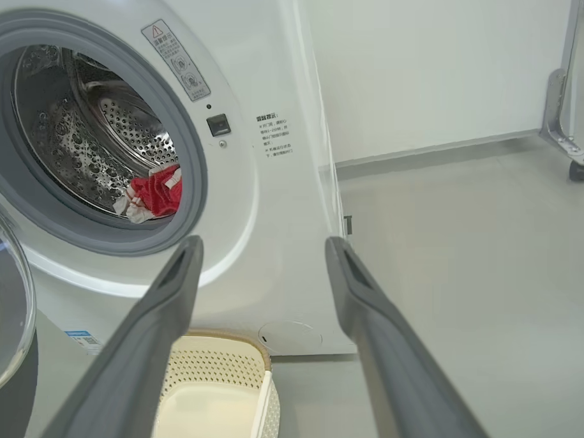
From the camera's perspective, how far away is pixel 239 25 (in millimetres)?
248

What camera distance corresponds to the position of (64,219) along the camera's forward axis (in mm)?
424

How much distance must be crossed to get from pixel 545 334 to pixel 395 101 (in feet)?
1.96

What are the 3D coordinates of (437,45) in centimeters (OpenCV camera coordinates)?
(33.5, -40.5, 76.6)

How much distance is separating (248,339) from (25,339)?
279mm

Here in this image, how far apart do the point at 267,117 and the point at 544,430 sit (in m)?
0.53

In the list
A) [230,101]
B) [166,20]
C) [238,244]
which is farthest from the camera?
[238,244]

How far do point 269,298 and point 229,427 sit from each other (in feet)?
0.77

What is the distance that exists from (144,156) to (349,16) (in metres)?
0.57

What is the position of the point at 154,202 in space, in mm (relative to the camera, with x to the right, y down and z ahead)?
(-214, -27, 468)

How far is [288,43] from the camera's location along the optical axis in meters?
0.26

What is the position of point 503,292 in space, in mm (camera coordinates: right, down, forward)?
(376, 132, 612)

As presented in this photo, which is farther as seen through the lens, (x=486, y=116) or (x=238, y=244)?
(x=486, y=116)

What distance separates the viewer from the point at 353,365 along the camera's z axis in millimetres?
549

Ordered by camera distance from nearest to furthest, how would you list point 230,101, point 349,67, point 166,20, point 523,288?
point 166,20 → point 230,101 → point 523,288 → point 349,67

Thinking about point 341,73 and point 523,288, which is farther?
point 341,73

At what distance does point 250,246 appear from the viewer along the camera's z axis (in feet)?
1.29

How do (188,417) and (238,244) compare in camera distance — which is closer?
(238,244)

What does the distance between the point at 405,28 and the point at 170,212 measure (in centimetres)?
67.5

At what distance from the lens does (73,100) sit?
60.0 cm

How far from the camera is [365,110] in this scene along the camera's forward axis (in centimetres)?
87.0

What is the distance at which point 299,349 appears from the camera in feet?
1.76

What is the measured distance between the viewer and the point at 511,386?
486mm
